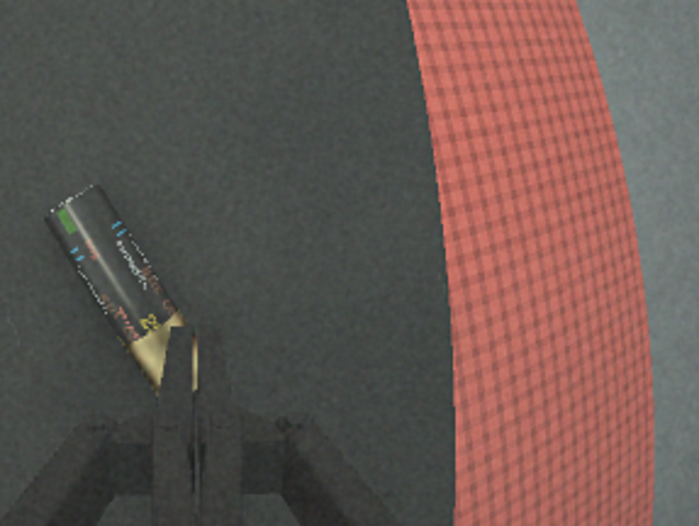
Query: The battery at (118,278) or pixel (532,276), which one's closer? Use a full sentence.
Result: Checking pixel (532,276) against the battery at (118,278), the one with less depth is the battery at (118,278).
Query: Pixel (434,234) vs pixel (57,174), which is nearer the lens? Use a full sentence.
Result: Looking at pixel (434,234) and pixel (57,174), what sits nearer the lens is pixel (57,174).
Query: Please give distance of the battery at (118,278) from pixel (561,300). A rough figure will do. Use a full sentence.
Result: The actual distance between the battery at (118,278) and pixel (561,300) is close to 0.22 metres.
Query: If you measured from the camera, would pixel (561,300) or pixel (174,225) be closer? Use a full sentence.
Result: The nearer to the camera, of pixel (561,300) and pixel (174,225), is pixel (174,225).
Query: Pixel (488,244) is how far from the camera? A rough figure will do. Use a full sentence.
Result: Pixel (488,244) is at a depth of 0.27 metres.
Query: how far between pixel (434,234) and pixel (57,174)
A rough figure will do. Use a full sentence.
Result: The distance from pixel (434,234) to pixel (57,174) is 0.15 metres.
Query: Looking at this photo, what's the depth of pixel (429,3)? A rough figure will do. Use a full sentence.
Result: From the viewpoint of this photo, pixel (429,3) is 0.26 metres away.
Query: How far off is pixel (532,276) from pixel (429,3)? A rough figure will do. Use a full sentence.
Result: From pixel (429,3) to pixel (532,276) it is 0.14 metres.
